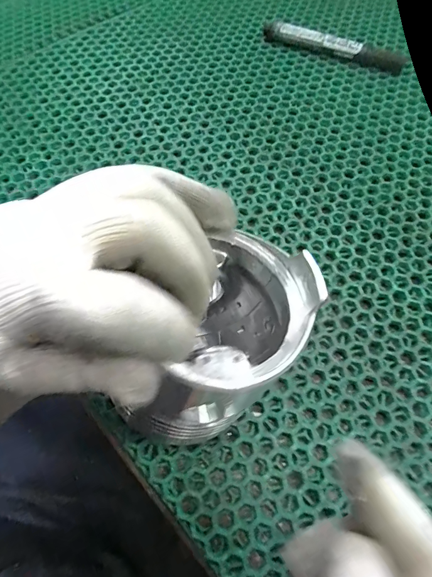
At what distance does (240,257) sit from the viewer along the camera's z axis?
0.19 meters

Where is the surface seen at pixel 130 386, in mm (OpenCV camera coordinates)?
(-28, 32, 120)

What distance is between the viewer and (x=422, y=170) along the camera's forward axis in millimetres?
304

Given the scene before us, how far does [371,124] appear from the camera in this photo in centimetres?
33.0

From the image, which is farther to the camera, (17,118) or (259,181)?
(17,118)

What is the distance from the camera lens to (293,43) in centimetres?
37.1

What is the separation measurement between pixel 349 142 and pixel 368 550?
296 millimetres

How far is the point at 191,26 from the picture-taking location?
1.315 feet

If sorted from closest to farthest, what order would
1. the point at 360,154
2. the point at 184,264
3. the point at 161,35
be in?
1. the point at 184,264
2. the point at 360,154
3. the point at 161,35

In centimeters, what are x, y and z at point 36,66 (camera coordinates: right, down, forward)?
(-18.0, -22.2, 36.5)

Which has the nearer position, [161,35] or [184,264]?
[184,264]

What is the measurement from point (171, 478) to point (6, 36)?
0.46 metres

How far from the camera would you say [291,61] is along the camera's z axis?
0.37 meters

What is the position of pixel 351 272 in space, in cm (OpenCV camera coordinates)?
(9.7, -1.1, 26.2)

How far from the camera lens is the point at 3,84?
35.2 cm

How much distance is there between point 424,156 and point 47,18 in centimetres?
41.8

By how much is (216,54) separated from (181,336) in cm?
35.7

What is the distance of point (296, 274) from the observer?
0.17 meters

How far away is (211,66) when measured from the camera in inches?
14.41

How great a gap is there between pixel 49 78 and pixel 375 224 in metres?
0.33

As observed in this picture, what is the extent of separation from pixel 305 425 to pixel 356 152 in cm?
23.0

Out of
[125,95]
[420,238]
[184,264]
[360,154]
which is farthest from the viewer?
[125,95]

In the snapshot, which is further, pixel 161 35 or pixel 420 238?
pixel 161 35
